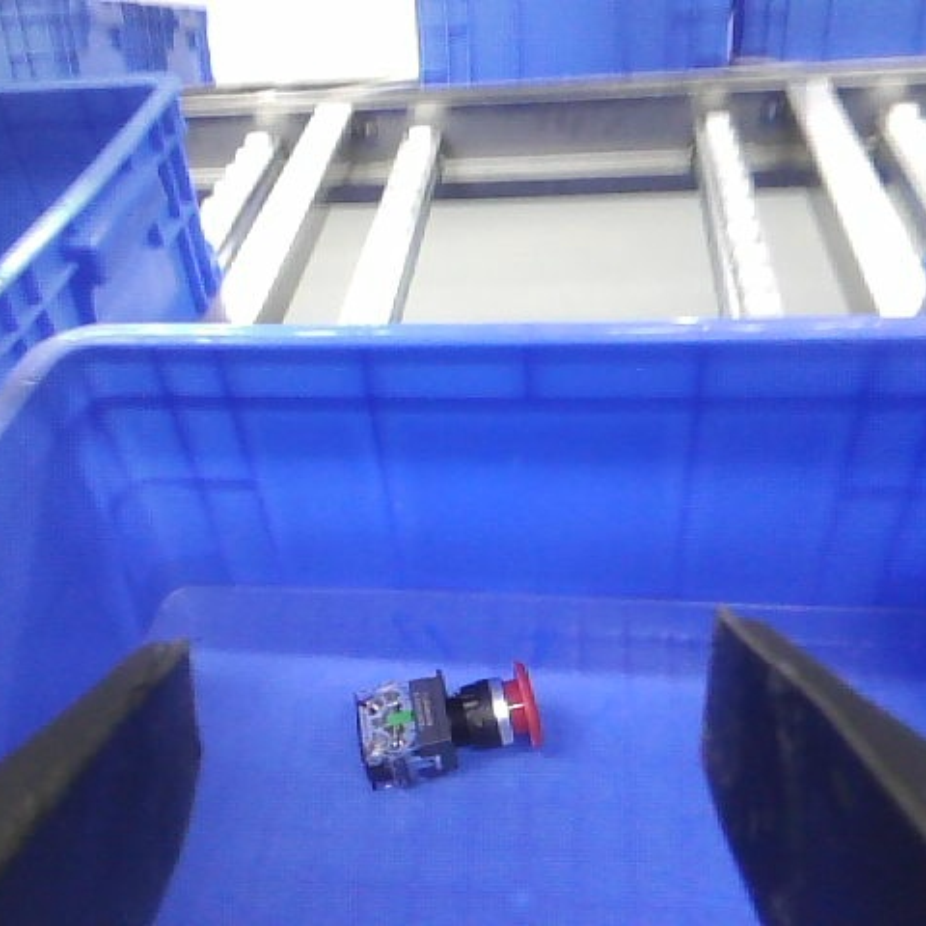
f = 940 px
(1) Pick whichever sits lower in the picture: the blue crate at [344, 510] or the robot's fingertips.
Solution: the robot's fingertips
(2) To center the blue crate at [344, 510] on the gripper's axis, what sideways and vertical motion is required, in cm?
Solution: left by 4.3 / down by 11.8
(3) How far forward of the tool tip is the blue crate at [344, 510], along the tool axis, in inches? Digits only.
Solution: 12.4
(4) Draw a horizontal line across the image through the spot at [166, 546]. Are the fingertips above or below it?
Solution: below
